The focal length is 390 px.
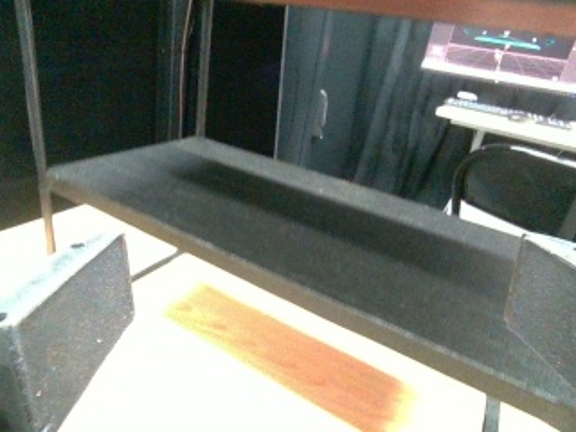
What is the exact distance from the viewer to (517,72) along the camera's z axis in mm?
1722

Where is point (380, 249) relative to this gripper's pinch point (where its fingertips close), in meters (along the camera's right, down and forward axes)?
(0.053, 0.013, 0.146)

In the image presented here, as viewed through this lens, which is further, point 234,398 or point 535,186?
point 535,186

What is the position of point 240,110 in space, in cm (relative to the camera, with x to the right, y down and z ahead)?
(-15.6, -34.3, 127.1)

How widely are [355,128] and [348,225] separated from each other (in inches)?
86.82

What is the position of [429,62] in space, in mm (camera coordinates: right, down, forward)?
(675, -737, 1872)

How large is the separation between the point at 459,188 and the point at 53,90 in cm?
104.8

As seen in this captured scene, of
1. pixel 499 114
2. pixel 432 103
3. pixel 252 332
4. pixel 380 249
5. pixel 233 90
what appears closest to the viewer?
pixel 380 249

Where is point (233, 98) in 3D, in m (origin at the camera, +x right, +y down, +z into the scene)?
(-0.174, -0.374, 1.237)

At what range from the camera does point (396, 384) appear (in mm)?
317

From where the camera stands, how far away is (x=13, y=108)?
0.912 metres

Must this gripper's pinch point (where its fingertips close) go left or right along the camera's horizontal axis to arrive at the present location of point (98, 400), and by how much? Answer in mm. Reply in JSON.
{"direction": "left", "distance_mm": 139}

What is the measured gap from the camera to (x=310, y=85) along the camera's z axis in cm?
155.1

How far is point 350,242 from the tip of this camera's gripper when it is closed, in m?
0.153

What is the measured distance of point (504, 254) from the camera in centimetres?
27.8

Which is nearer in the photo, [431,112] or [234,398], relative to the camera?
[234,398]

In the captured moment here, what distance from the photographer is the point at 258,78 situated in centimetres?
128.0

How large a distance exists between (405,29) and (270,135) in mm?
1212

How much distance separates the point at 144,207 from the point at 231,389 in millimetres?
149

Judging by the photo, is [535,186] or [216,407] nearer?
[216,407]

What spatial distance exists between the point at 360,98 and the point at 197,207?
7.272ft

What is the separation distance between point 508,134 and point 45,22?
4.763ft

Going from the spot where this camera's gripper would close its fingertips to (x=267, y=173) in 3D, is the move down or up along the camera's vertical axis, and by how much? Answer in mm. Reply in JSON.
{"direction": "up", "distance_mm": 47}

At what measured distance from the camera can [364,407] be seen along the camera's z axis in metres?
0.293

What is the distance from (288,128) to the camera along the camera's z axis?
5.148 feet

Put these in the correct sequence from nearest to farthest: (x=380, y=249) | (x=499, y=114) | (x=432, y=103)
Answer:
(x=380, y=249)
(x=499, y=114)
(x=432, y=103)

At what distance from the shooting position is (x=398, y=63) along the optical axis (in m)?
2.162
